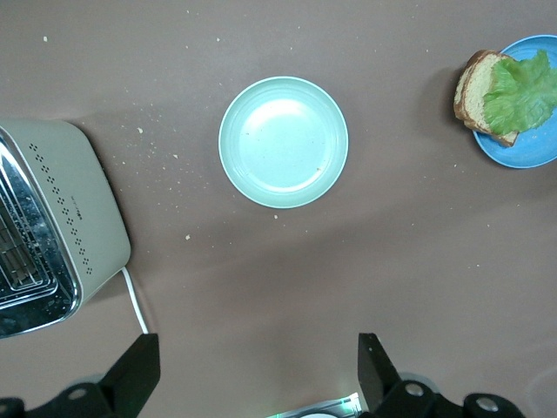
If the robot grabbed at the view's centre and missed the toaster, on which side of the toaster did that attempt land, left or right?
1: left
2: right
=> 2
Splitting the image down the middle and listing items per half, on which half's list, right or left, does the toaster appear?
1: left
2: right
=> 1
